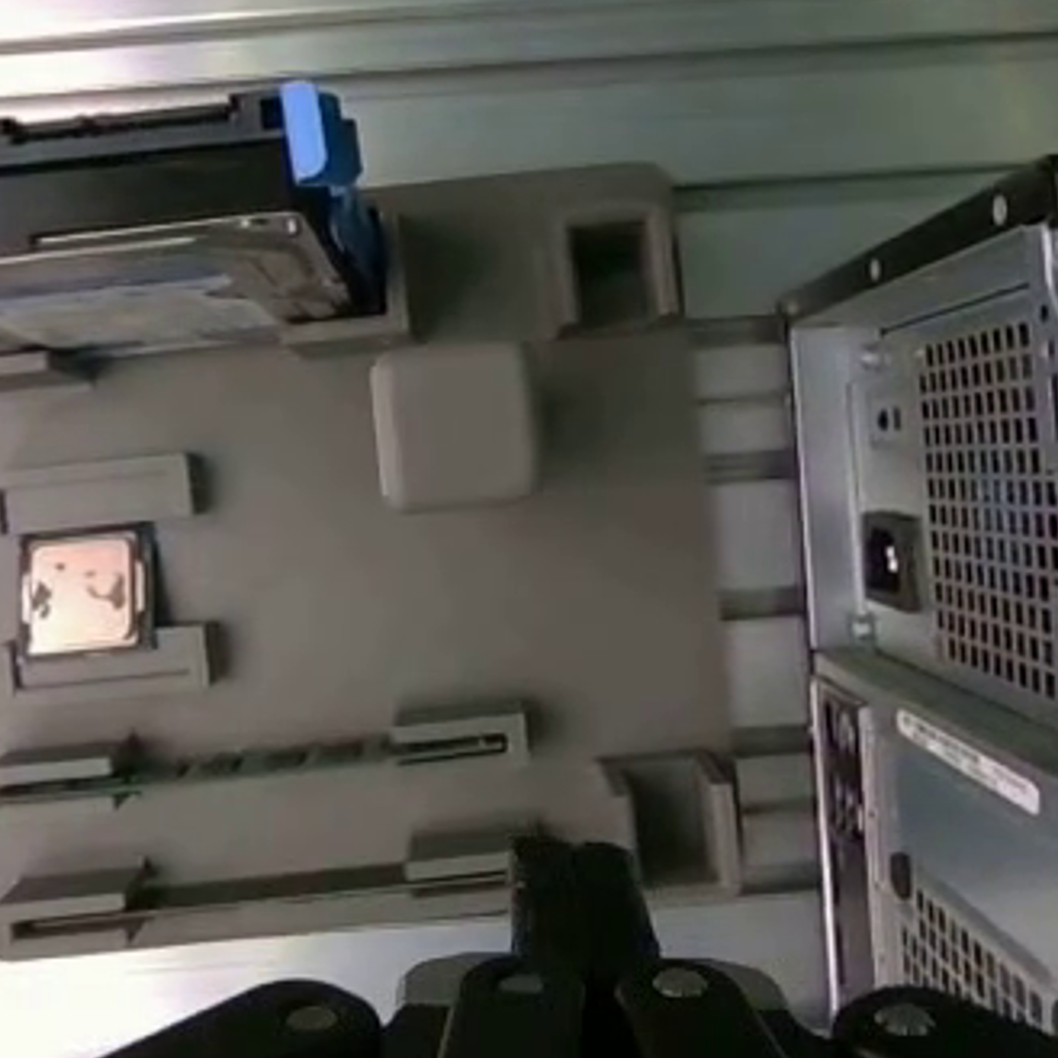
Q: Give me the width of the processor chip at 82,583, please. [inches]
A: 1.4
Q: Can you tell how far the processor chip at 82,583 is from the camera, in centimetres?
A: 35.2
